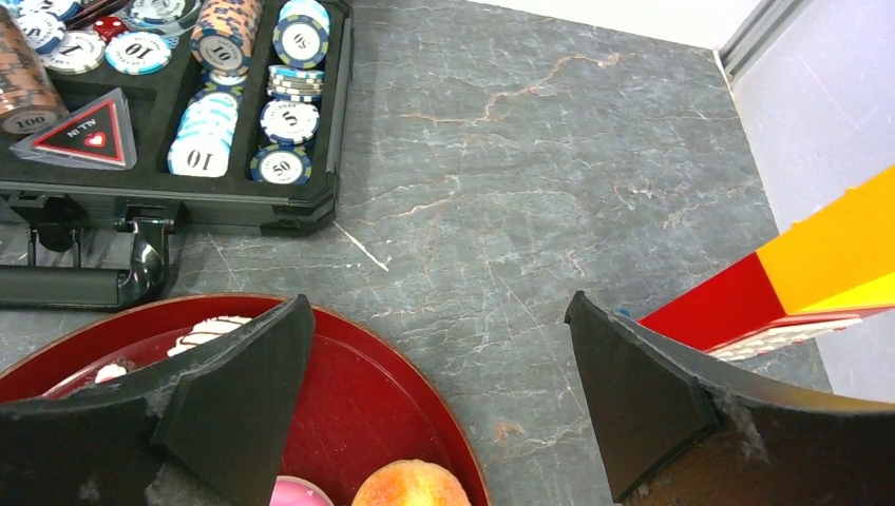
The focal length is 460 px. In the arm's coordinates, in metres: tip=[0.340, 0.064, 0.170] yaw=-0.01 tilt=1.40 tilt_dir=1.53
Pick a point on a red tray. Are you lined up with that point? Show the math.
Red tray: pixel (374, 419)
Where the gripper would land, going straight down: (402, 401)
Offset right in the image ~ -0.017 m
Offset up in the image ~ -0.010 m
Image right, in the arm's axes = (cos(yaw), sin(yaw)) = (cos(-0.01), sin(-0.01)) = (1.000, -0.010)
Image up, in the arm's axes = (-sin(yaw), cos(yaw)) = (0.010, 1.000)
Move = offset right * image right + offset up * image up = -0.017 * (1.000, -0.010) + (-0.010) * (0.010, 1.000) = (-0.017, -0.010) m
New position = tip + move = (0.340, 0.064) + (-0.017, -0.010) = (0.323, 0.054) m
Length of the move = sqrt((-0.017)**2 + (-0.010)**2) = 0.01972 m
Lined up (within 0.02 m)? 0.01972 < 0.02, so yes
